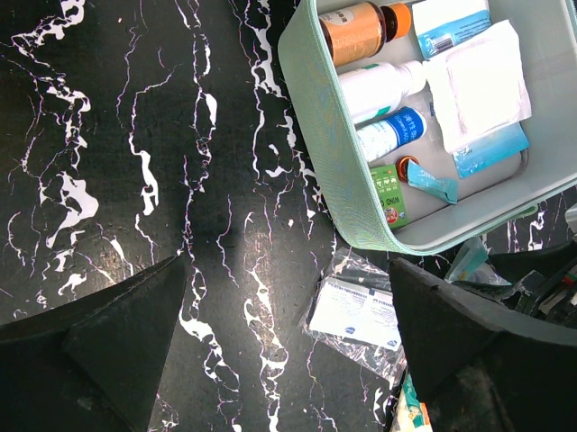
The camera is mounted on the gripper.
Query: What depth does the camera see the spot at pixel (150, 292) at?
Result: 11.2 centimetres
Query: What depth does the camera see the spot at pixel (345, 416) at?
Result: 33.8 centimetres
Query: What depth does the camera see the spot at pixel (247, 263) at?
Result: 31.0 centimetres
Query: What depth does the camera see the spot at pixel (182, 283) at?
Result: 14.7 centimetres
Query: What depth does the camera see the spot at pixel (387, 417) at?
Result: 35.1 centimetres
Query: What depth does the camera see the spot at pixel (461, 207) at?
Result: 34.2 centimetres
